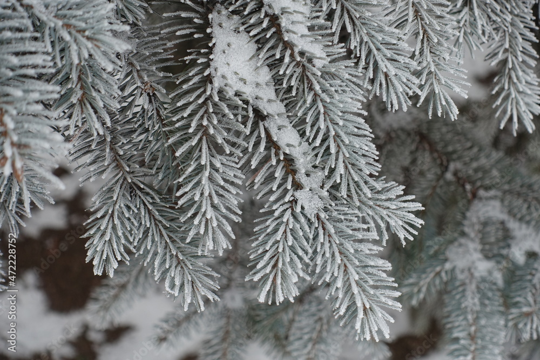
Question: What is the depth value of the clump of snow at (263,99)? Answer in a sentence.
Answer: By my estimate, the clump of snow at (263,99) is 25.0 cm from the camera.

